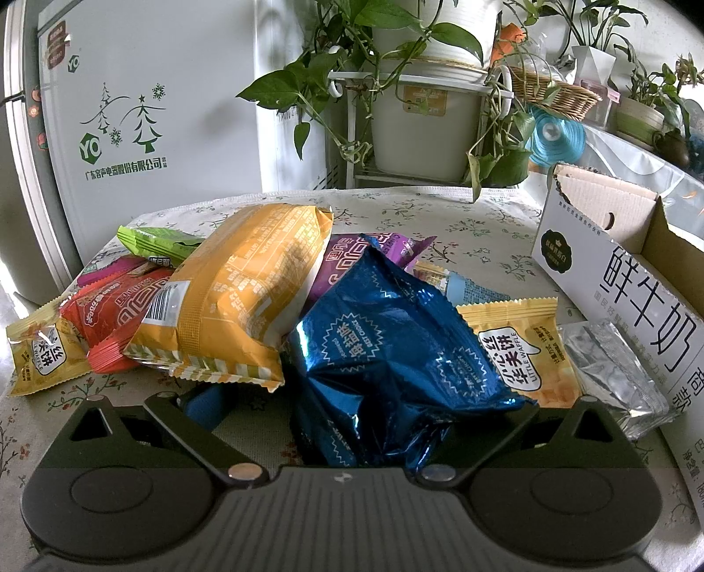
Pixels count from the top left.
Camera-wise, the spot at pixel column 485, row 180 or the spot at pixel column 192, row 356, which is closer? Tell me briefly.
That would be the spot at pixel column 192, row 356.
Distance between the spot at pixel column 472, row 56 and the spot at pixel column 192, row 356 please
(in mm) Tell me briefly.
440 mm
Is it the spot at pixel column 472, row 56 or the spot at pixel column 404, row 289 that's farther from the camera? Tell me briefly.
The spot at pixel column 472, row 56 is more distant.
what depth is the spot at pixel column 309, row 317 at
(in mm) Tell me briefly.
I'd estimate 100 mm.
